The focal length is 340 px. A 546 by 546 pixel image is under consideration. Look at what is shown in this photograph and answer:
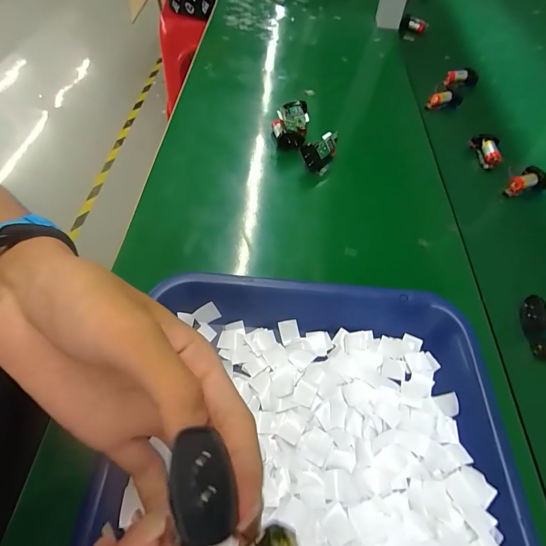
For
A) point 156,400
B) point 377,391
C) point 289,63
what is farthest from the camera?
point 289,63

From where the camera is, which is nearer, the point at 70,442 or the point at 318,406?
the point at 318,406

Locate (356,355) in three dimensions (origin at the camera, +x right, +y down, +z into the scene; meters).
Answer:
(0.067, 0.066, 0.271)

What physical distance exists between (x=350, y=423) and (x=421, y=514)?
62 mm

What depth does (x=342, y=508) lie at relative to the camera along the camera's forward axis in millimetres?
197

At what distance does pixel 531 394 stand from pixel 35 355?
0.364 m

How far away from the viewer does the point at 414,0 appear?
767 millimetres

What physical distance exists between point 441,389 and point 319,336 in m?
0.098

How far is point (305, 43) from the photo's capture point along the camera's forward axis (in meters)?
0.578

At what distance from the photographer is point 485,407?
0.229 metres

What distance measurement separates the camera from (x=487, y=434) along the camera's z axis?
222 mm

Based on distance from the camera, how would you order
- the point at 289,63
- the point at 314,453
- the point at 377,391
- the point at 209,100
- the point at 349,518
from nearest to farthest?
the point at 349,518 < the point at 314,453 < the point at 377,391 < the point at 209,100 < the point at 289,63

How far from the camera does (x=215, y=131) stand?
0.431 m

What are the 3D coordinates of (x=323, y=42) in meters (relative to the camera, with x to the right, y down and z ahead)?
(0.085, -0.387, 0.571)

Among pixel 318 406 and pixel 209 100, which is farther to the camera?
pixel 209 100

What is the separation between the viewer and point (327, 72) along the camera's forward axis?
531 millimetres

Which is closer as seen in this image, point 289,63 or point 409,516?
point 409,516

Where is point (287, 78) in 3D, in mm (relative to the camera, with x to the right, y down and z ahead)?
(21, -296, 518)

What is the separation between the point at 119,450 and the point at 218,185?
0.275 metres

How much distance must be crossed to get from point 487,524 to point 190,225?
12.39 inches

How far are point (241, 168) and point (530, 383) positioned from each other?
0.351m

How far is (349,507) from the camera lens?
19.8 centimetres

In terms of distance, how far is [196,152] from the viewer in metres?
0.400
